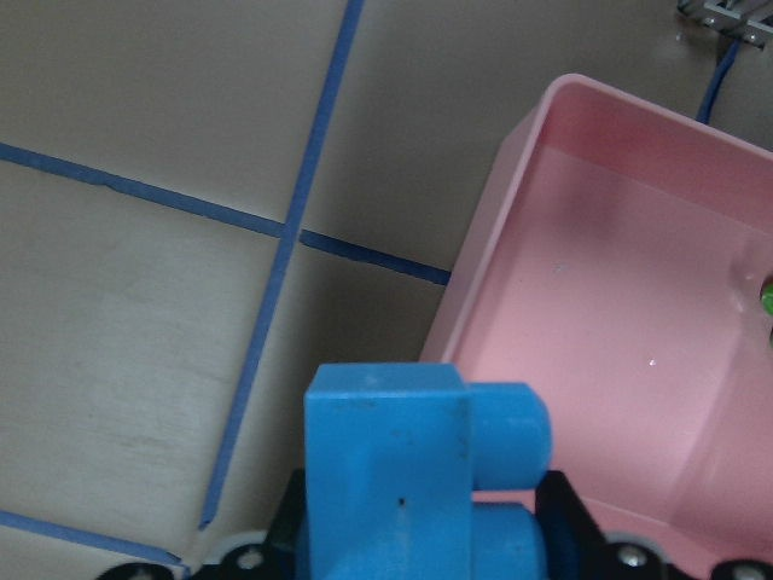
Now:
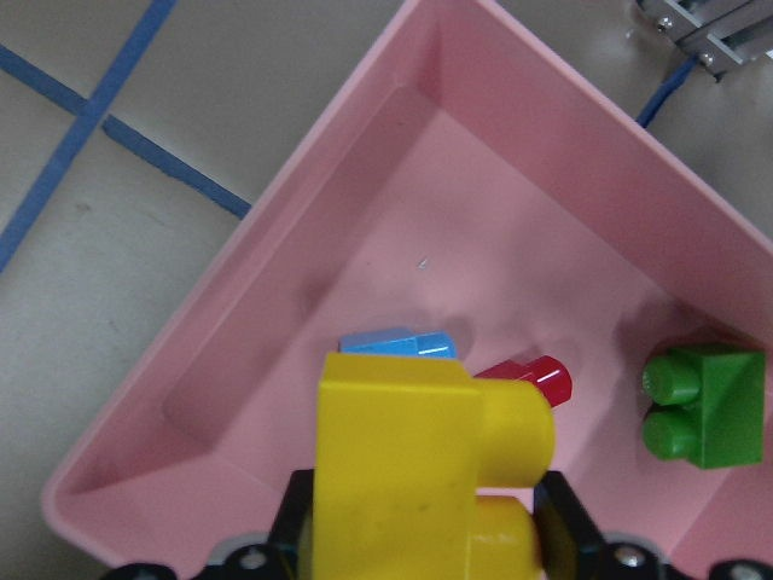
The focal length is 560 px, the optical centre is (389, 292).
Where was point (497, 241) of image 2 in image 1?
[617, 233]
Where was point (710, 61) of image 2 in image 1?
[753, 38]
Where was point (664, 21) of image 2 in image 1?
[707, 20]
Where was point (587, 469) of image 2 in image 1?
[737, 391]
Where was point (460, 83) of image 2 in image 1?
[569, 130]
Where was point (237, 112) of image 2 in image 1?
[393, 198]
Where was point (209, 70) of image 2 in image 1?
[364, 173]
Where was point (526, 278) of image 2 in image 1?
[648, 256]
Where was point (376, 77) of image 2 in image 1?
[519, 155]
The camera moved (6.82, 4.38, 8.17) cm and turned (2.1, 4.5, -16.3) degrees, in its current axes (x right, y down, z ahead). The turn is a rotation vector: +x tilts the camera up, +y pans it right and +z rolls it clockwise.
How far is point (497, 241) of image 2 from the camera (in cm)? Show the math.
Match in image 1: (617, 233)
Lens distortion: small
With the camera's turn undone = (617, 233) rotated by (-2.1, -4.5, 16.3) degrees = (572, 313)
Parallax in x = 572 − 497 = 75 px
Pixels from centre = 572 − 389 = 183 px
Depth = (focal length × move right − pixels from centre × move ahead) ÷ parallax = (560 × 6.82 − 183 × 8.17) ÷ 75 = (3819.2 − 1495.11) ÷ 75 = 2324.09 ÷ 75 = 31.0 cm
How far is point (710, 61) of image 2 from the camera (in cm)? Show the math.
Match in image 1: (753, 38)
Lens distortion: small
With the camera's turn undone = (753, 38) rotated by (-2.1, -4.5, 16.3) degrees = (739, 173)
Parallax in y = 173 − 61 = 112 px
Pixels from centre = 173 − 292 = -119 px
Depth = (focal length × move down − pixels from centre × move ahead) ÷ parallax = (560 × 4.38 − (-119) × 8.17) ÷ 112 = (2452.8 − (-972.23)) ÷ 112 = 3425.03 ÷ 112 = 30.6 cm
